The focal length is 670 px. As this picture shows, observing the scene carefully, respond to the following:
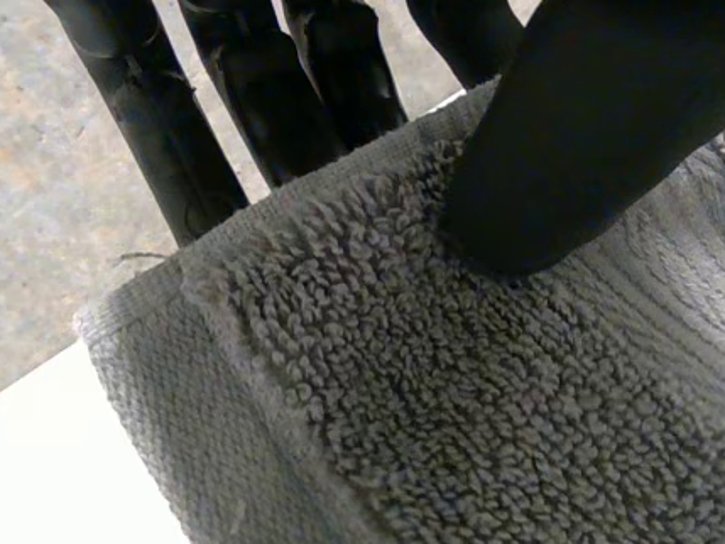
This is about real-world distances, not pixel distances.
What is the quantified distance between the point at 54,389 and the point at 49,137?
0.683 feet

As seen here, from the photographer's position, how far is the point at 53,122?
0.570 meters

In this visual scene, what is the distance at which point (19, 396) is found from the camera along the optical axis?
570 millimetres

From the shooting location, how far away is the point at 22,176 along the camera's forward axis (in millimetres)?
572

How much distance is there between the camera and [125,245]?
2.008 feet

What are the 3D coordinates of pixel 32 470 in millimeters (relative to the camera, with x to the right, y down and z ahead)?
(-221, 134, 465)

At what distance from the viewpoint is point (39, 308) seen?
60.0 cm

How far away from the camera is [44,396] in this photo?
1.795ft

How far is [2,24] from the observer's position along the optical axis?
542mm

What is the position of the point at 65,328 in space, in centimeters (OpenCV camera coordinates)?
(-26.3, 5.0, 61.1)

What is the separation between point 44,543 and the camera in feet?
1.297

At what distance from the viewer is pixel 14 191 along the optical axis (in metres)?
0.572

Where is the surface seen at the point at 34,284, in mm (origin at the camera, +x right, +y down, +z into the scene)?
(-282, 11, 594)
